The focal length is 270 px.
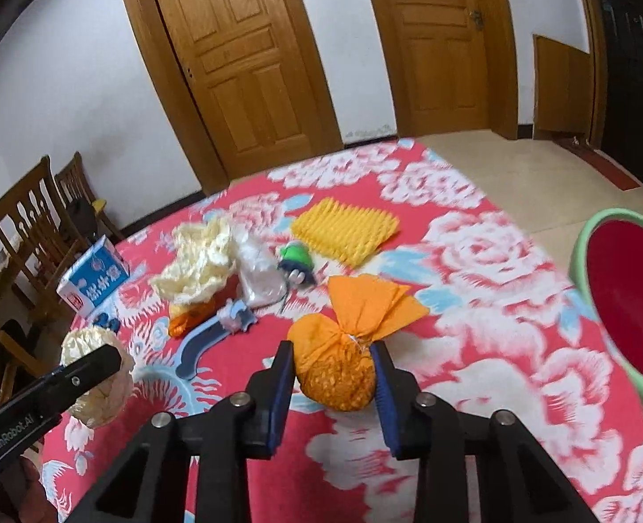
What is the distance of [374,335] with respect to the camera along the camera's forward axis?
0.12 m

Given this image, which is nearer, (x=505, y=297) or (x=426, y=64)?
(x=505, y=297)

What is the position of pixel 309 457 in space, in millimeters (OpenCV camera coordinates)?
(-7, 102, 115)

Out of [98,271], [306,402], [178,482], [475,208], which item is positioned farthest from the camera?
[98,271]

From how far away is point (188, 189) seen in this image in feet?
5.66

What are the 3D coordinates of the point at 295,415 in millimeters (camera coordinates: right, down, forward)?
(-15, 86, 135)

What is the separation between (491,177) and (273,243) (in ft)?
4.71

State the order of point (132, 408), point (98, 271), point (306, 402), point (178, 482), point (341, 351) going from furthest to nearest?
point (98, 271) > point (132, 408) > point (306, 402) > point (341, 351) > point (178, 482)

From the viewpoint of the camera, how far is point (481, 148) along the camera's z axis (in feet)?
4.85

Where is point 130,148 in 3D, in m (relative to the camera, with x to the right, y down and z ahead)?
(-1.322, -0.803, 1.420)

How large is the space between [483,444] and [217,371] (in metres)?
0.17

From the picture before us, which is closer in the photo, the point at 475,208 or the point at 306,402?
the point at 306,402

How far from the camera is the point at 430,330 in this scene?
5.94 inches

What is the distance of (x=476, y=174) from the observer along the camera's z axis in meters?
1.27

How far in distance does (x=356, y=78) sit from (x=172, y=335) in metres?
1.61

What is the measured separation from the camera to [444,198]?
24.3 cm

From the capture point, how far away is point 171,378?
17.4cm

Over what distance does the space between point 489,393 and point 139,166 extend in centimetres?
211.7

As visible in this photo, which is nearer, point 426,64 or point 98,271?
point 98,271

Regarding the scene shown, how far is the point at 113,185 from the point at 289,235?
6.953ft

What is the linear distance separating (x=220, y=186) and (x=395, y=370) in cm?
201.0

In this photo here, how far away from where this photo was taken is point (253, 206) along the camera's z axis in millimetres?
329

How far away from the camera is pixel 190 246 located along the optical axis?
19.4 cm
